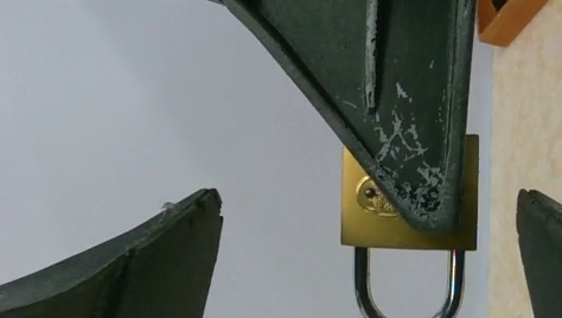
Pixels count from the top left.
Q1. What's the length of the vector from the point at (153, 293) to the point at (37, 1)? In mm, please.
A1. 738 millimetres.

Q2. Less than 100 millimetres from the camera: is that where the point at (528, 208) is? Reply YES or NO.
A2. NO.

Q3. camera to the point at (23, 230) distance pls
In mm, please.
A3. 689 millimetres.

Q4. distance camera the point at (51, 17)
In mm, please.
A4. 738 millimetres.

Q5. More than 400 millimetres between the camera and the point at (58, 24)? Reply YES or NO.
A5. YES.

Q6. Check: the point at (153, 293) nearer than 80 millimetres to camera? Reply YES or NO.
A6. NO.

